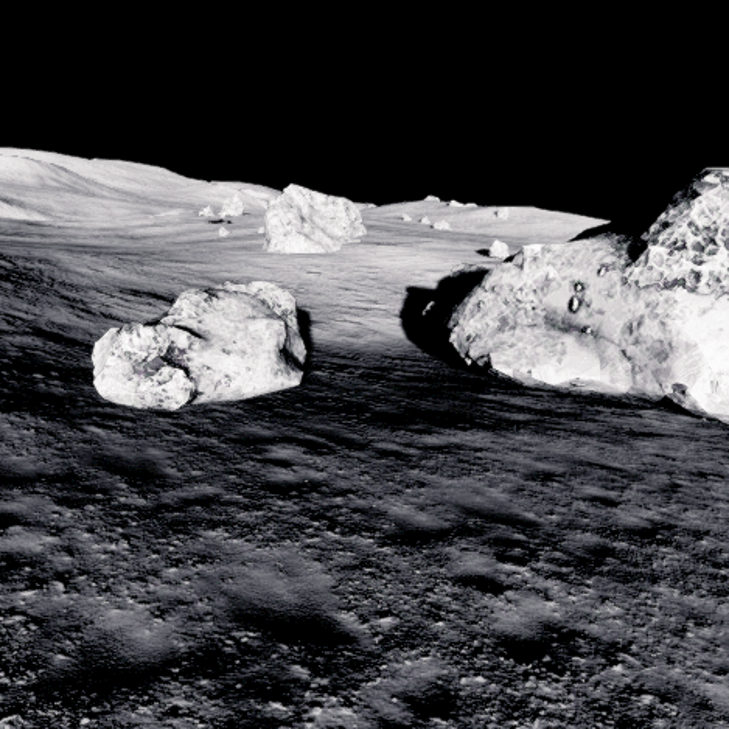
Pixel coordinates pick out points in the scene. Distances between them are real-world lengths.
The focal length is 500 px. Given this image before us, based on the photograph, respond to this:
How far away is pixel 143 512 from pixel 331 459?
3.63 metres

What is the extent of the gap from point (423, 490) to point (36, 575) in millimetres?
5567

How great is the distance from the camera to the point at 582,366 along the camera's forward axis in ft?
51.4

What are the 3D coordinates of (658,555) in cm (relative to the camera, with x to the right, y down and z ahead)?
(430, 280, 736)

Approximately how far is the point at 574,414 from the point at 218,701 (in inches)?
538

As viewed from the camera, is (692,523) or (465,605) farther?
(692,523)

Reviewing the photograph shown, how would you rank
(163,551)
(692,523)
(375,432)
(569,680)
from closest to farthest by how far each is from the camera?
(569,680)
(163,551)
(692,523)
(375,432)

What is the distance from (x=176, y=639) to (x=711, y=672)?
5322mm

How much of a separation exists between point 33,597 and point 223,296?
9827 mm

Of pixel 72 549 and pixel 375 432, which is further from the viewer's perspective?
pixel 375 432

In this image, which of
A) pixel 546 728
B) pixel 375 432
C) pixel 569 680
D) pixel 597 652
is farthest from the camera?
pixel 375 432

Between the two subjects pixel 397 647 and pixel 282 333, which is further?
pixel 282 333

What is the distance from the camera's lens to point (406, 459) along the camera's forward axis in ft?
32.3

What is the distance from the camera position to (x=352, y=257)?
53.6m

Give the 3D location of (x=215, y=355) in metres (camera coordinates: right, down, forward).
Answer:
(-3.44, -0.21, 11.37)

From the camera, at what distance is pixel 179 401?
10428 millimetres

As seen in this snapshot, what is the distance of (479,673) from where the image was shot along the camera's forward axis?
4.65 m

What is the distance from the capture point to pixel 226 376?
11.4m

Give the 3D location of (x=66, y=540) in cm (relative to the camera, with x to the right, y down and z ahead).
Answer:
(-341, 201, 561)

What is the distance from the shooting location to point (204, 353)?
11.2m

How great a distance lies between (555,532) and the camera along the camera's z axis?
301 inches

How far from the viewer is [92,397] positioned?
1079cm

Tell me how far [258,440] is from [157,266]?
119ft
